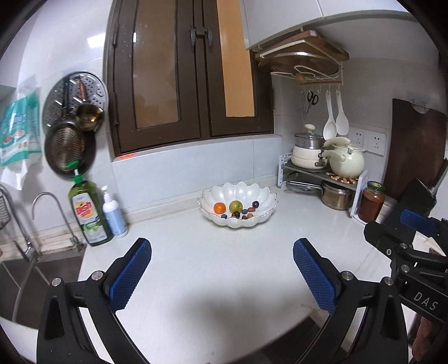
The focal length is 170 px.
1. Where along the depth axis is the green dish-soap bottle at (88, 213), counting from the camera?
0.428 m.
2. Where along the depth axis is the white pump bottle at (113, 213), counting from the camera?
0.484 m.
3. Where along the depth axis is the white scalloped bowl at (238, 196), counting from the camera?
0.726 m.
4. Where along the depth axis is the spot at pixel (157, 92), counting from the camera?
0.574 m.
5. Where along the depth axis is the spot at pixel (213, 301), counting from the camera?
0.317 m.
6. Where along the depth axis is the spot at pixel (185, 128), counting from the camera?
0.664 m.
